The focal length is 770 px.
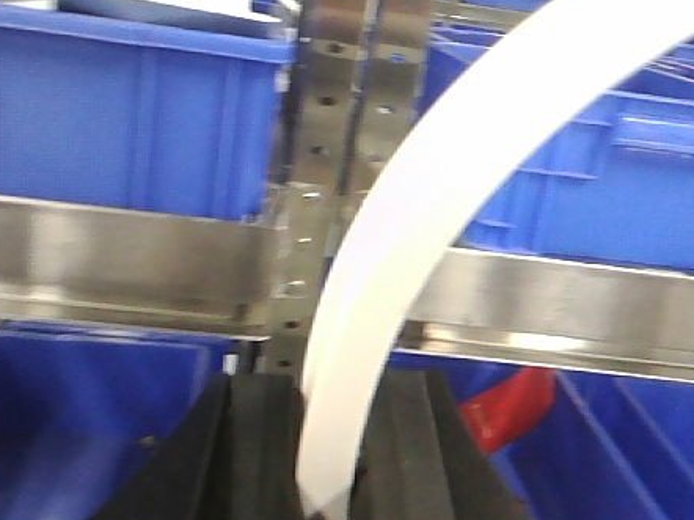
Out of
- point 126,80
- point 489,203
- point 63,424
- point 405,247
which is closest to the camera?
point 405,247

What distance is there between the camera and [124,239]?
2.009ft

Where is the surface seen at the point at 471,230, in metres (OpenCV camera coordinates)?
(0.113, -0.027, 0.718)

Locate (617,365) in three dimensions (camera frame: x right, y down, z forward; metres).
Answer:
(0.243, 0.094, 0.732)

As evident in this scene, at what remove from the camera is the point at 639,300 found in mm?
705

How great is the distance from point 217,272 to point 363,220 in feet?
1.803

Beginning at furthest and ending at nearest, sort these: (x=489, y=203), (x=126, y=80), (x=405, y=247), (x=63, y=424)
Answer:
(x=63, y=424) → (x=489, y=203) → (x=126, y=80) → (x=405, y=247)

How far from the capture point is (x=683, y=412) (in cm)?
142.5

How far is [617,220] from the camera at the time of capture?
72.4 cm

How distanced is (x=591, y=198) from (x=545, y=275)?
0.273 feet

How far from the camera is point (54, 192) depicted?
2.055 feet

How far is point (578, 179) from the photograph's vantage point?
0.702 metres

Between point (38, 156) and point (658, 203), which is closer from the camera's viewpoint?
point (38, 156)

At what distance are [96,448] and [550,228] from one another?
0.861 m

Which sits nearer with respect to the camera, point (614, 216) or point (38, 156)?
point (38, 156)

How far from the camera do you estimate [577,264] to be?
27.15 inches

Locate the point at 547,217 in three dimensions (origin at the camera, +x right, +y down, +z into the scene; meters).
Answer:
(0.179, -0.039, 0.713)

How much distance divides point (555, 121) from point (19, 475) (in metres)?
1.259

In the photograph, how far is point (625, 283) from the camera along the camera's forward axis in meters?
0.698

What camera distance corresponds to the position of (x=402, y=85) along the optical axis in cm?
67.4

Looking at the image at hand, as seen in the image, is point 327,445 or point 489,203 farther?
point 489,203

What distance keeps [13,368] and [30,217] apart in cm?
73.5

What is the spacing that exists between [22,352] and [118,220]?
75.4cm
